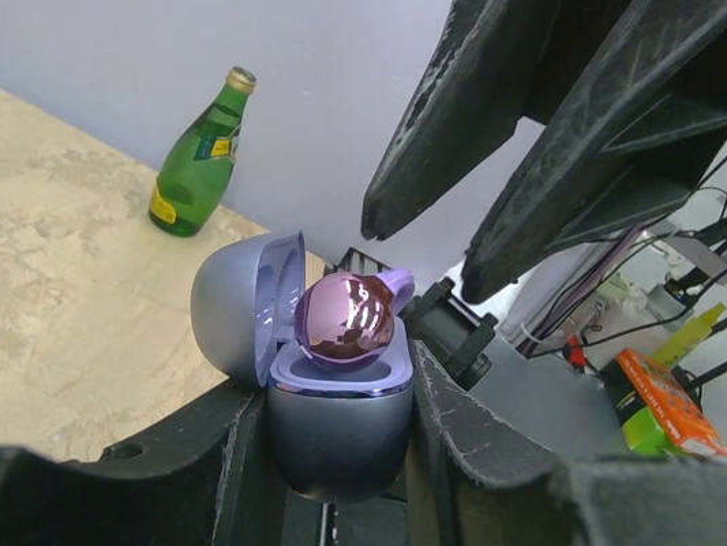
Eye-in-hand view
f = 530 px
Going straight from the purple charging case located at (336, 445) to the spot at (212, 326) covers 3.0 centimetres.
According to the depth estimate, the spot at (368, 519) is 42.1 centimetres from the camera.
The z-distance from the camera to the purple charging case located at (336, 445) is 9.2 centimetres.
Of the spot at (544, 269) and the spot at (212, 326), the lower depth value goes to the spot at (212, 326).
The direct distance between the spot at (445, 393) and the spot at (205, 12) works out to 63.5 centimetres.
